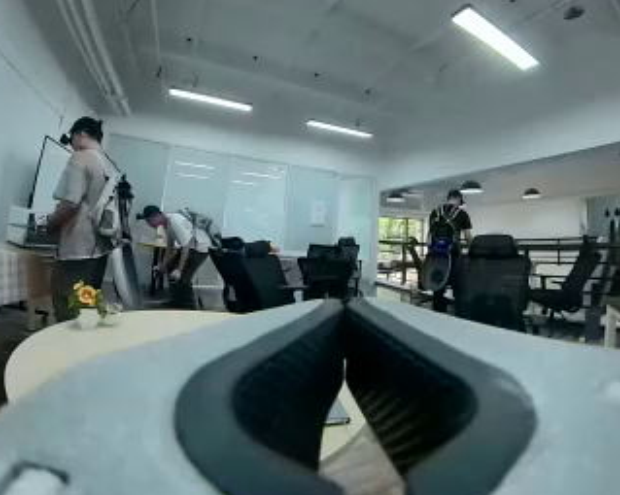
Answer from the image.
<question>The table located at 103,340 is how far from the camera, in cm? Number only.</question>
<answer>85.2</answer>
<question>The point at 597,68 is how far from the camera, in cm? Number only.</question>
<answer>206.5</answer>
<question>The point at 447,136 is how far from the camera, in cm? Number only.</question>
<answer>445.4</answer>
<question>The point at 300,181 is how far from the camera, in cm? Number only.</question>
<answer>561.5</answer>
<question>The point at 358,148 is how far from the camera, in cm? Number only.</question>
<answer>604.2</answer>
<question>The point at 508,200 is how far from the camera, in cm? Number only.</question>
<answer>609.4</answer>
